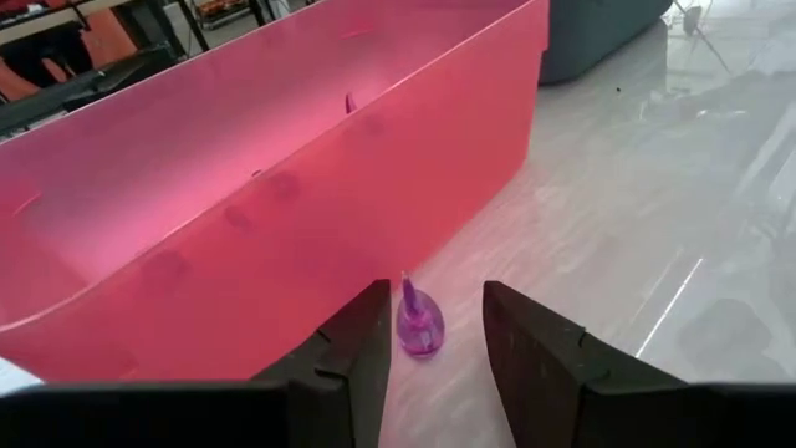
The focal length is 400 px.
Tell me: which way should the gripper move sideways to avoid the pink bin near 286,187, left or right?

Right

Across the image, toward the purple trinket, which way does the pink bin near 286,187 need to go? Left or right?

Right

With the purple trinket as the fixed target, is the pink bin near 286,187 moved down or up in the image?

Down

